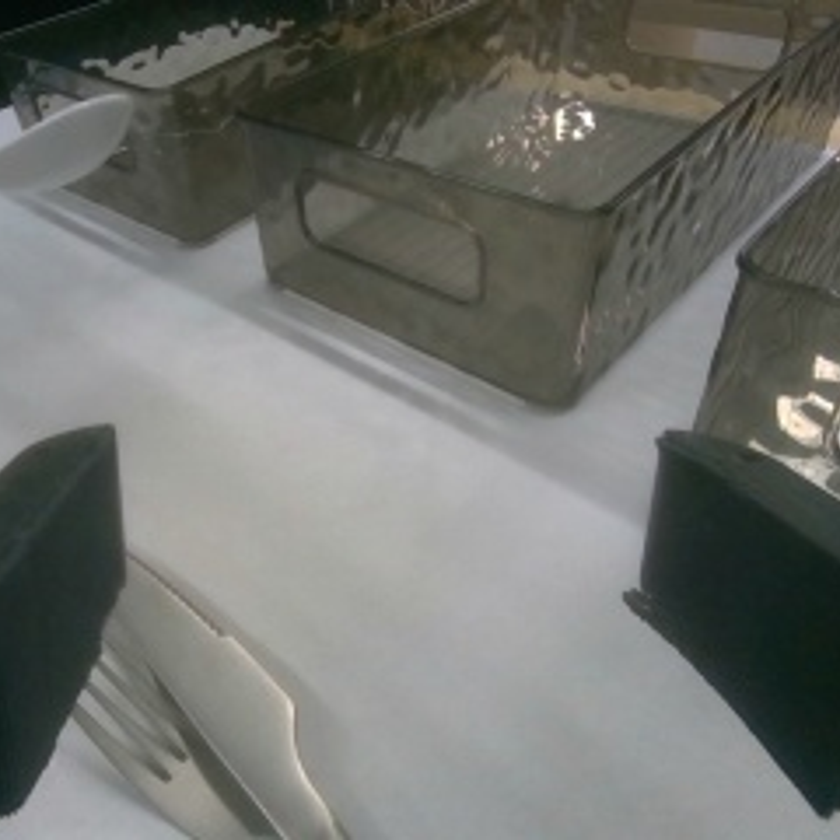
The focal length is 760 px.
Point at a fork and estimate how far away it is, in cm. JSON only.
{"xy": [134, 736], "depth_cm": 19.0}
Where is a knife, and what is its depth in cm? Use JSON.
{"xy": [229, 698], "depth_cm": 19.2}
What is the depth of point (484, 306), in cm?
25.3
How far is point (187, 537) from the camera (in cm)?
23.8
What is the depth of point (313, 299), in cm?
32.3
